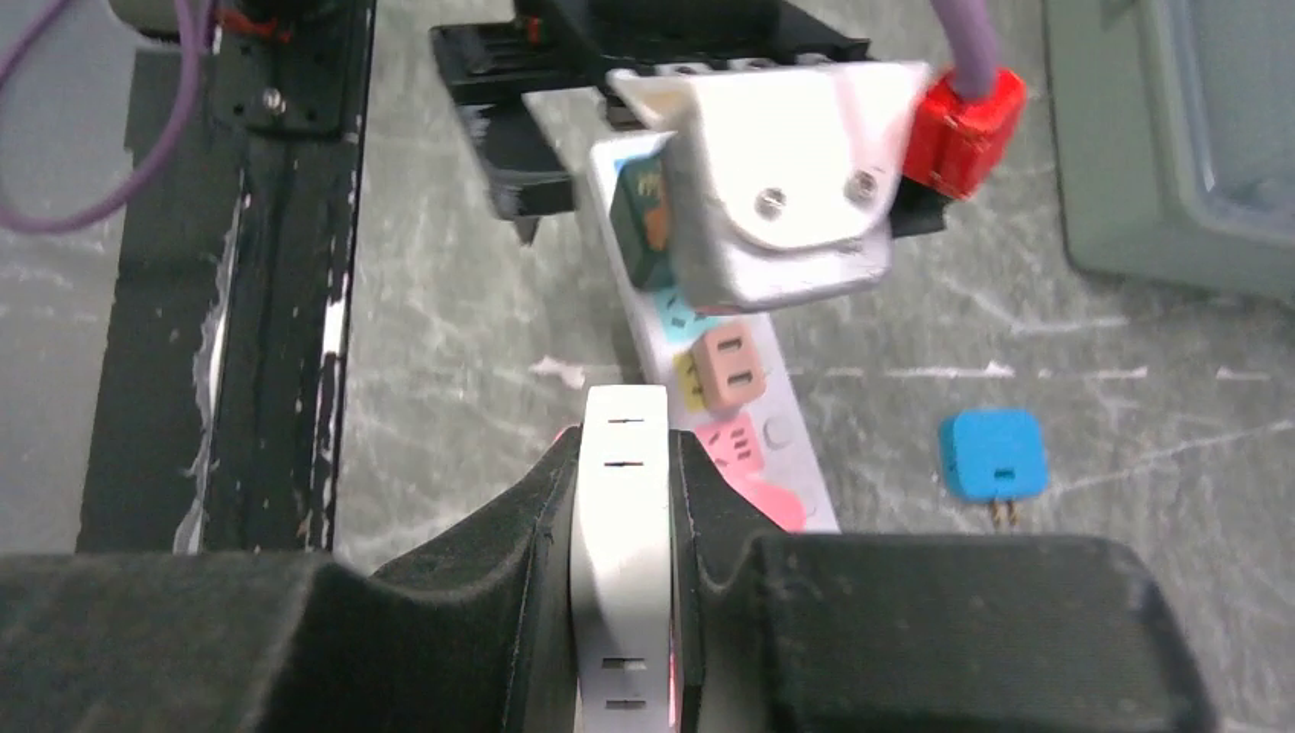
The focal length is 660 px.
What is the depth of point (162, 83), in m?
0.385
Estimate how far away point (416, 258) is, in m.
0.396
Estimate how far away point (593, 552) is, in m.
0.109
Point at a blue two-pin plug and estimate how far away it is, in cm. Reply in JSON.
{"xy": [991, 439], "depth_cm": 42.4}
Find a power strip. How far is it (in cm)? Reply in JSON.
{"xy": [758, 439], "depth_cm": 38.2}
